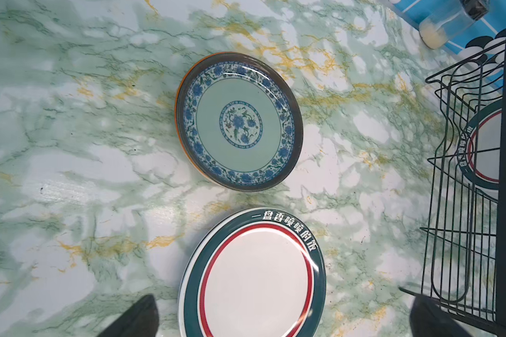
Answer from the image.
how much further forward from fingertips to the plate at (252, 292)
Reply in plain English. The remaining forward travel before the fingers are even with the plate at (252, 292) is 0.152 metres.
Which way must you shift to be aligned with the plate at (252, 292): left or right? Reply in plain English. The lateral correction needed for the plate at (252, 292) is to the left.
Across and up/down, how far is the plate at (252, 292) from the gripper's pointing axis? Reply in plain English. Aligning the claw with the plate at (252, 292) in the gripper frame takes 0.032 metres left and 0.187 metres down.
